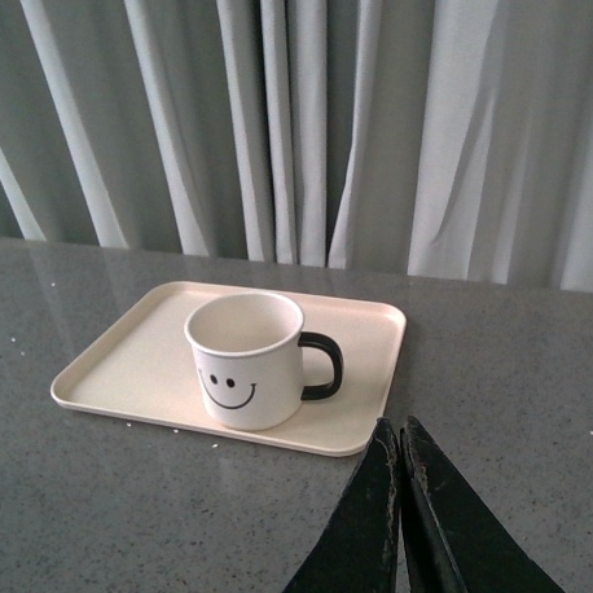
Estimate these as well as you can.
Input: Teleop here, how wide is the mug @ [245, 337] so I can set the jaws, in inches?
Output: approximately 4.3 inches
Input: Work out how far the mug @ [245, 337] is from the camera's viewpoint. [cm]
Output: approximately 46.6 centimeters
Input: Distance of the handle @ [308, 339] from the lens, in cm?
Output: approximately 41.6 centimeters
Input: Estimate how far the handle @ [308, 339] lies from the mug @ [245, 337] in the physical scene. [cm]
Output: approximately 7.9 centimeters
